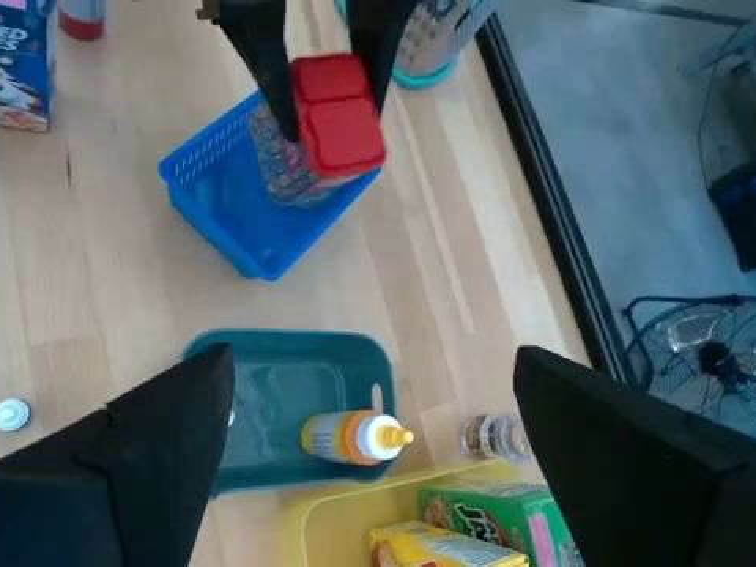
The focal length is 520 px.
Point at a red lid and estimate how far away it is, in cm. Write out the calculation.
Location: (336, 109)
Edges: (324, 55), (349, 175)
Apparent size = √((349 − 324)² + (175 − 55)²) = 123 px
True size ≈ 6.6 cm
Depth = focal length × true size / apparent size = 520 × 6.6 / 123 = 27.9 cm
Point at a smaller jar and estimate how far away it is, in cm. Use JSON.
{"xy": [493, 438], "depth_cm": 43.1}
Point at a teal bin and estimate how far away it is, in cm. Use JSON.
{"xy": [311, 372], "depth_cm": 41.1}
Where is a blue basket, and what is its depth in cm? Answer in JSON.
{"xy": [262, 233], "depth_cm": 42.7}
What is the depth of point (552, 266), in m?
0.58
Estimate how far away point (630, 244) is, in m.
2.06
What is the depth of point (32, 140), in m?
0.37
